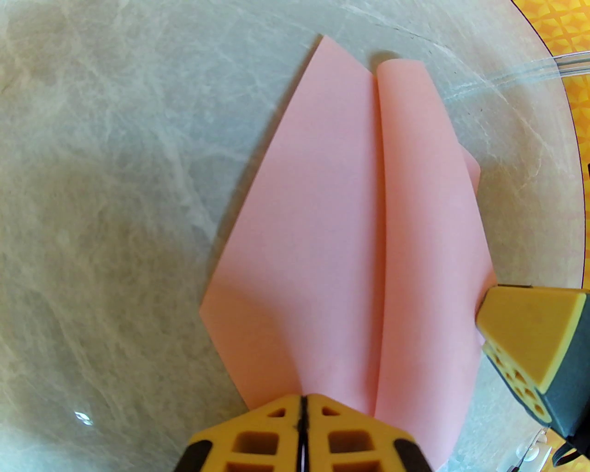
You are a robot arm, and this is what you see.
What is the distance between the camera and point 415,421, in cm? 9.3 cm
how far point 522,74 from point 415,421
Report lengths in cm. 28.8 cm
Okay, how far behind point 172,391 does point 398,219 sit, in cm? 2.3 cm
depth of point 411,65
Report lengths in cm. 10.4 cm
Which is nearest the camera out of point 522,74 and point 284,88? Point 284,88
the depth at point 366,48, in cm? 9.8 cm
